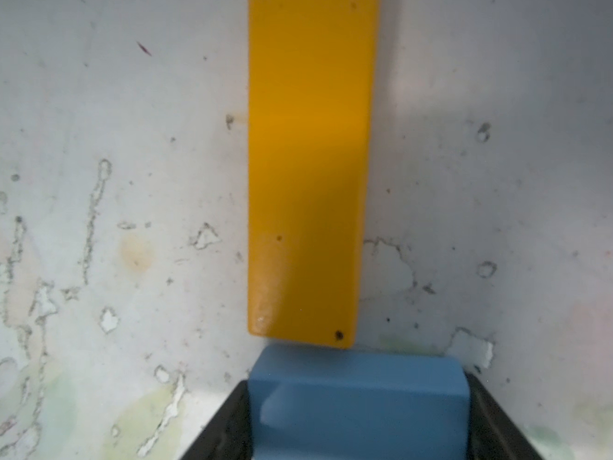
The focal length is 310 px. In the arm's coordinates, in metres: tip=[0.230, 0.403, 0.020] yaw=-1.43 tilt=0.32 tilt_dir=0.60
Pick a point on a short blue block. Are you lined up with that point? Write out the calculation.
Short blue block: pixel (356, 405)
Going straight down, the gripper lands at: (347, 386)
Offset right in the picture: about 0.004 m
Offset up in the picture: about 0.007 m (as if seen from straight overhead; perspective puts the point's pixel below the landing spot)
Picture right, in the arm's axes = (cos(yaw), sin(yaw)) = (cos(-1.43), sin(-1.43)) = (0.140, -0.990)
Picture up, in the arm's axes = (-sin(yaw), cos(yaw)) = (0.990, 0.140)
Move = offset right * picture right + offset up * picture up = 0.004 * (0.140, -0.990) + 0.007 * (0.990, 0.140) = (0.007, -0.003) m
New position = tip + move = (0.230, 0.403) + (0.007, -0.003) = (0.237, 0.400) m
Distance to move = sqrt(0.007^2 + (-0.003)^2) = 0.008 m
Lined up (within 0.02 m)? 0.008 < 0.02, so yes
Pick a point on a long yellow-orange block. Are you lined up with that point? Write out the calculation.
Long yellow-orange block: pixel (311, 130)
Going straight down, the gripper lands at: (347, 386)
Offset right in the picture: about -0.007 m
Offset up in the picture: about 0.071 m
Picture right, in the arm's axes = (cos(yaw), sin(yaw)) = (cos(-1.43), sin(-1.43)) = (0.140, -0.990)
Picture up, in the arm's axes = (-sin(yaw), cos(yaw)) = (0.990, 0.140)
Move = offset right * picture right + offset up * picture up = -0.007 * (0.140, -0.990) + 0.071 * (0.990, 0.140) = (0.069, 0.017) m
New position = tip + move = (0.230, 0.403) + (0.069, 0.017) = (0.299, 0.420) m
Distance to move = sqrt(0.069^2 + 0.017^2) = 0.071 m
Lined up (within 0.02 m)? 0.071 >= 0.02, so no
